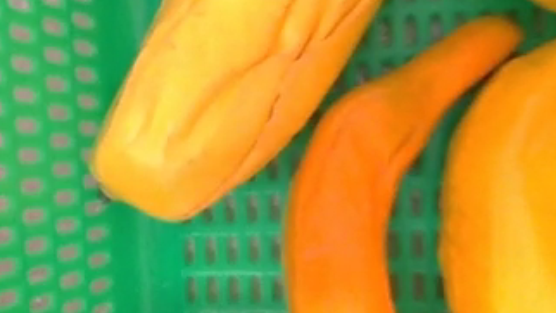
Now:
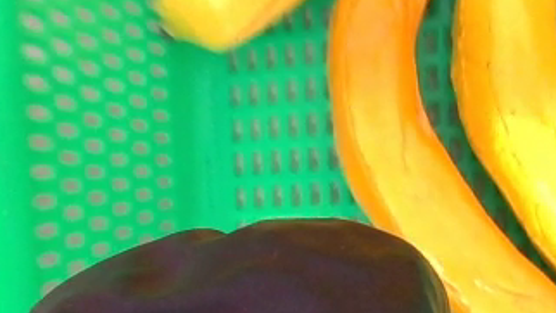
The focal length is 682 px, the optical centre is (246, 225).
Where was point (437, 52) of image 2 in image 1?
[423, 215]
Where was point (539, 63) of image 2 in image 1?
[544, 272]
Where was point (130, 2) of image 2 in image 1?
[59, 167]
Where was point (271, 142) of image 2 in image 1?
[231, 306]
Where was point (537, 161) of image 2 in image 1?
out of view
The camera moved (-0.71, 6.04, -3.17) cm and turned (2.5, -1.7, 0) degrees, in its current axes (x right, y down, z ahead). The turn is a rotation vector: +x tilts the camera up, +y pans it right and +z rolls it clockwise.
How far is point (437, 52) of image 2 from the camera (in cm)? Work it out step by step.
In image 1: (423, 215)
Lens distortion: small
Corrected for the turn = (423, 215) rotated by (-2.5, 1.7, 0) degrees = (445, 245)
Disparity in y = 245 - 52 = 193 px
Pixels from centre = 245 - 225 = 20 px
Depth = (focal length * move down - pixels from centre * move ahead) / disparity = (682 * 6.04 - 20 * (-3.17)) / 193 = (4119.28 - (-63.4)) / 193 = 4182.68 / 193 = 21.7 cm
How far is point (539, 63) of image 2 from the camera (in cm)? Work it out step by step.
In image 1: (544, 272)
Lens distortion: small
Corrected for the turn = (544, 272) rotated by (-2.5, 1.7, 0) degrees = (570, 303)
Disparity in y = 303 - 63 = 240 px
Pixels from centre = 303 - 225 = 78 px
Depth = (focal length * move down - pixels from centre * move ahead) / disparity = (682 * 6.04 - 78 * (-3.17)) / 240 = (4119.28 - (-247.26)) / 240 = 4366.54 / 240 = 18.2 cm
